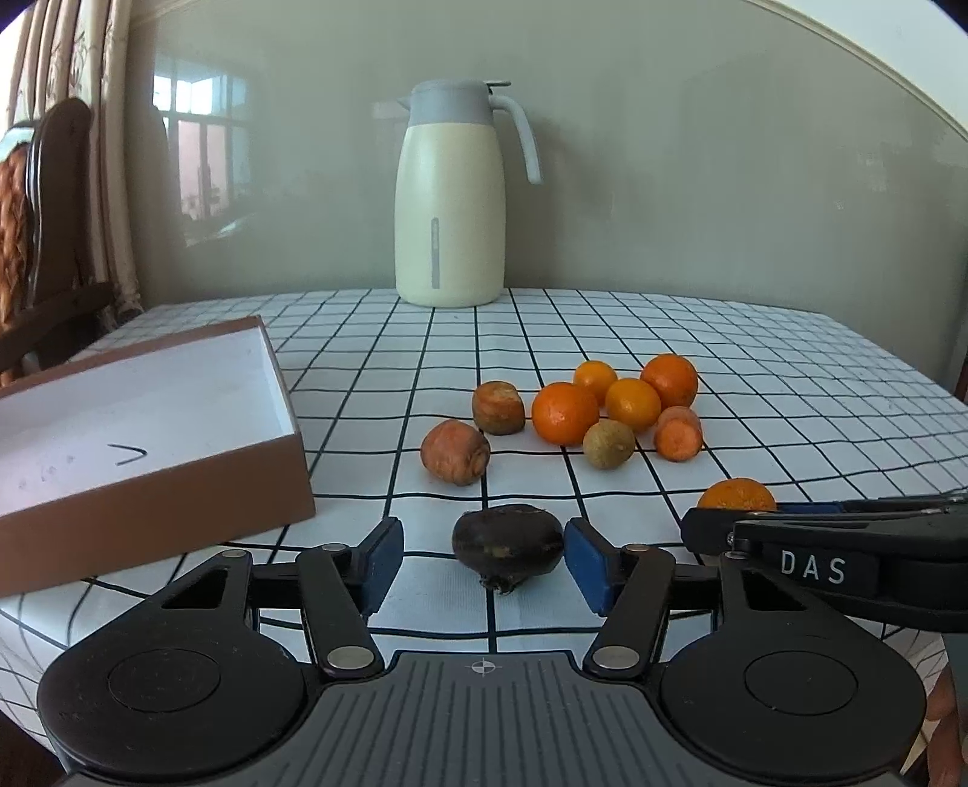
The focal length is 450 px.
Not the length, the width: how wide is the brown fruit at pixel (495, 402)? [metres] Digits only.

0.031

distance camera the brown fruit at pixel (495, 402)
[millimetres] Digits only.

267

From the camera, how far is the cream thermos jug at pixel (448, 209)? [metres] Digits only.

0.452

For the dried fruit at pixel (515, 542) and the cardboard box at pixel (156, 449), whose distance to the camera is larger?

cardboard box

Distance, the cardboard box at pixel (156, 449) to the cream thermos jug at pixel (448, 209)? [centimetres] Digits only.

37.1

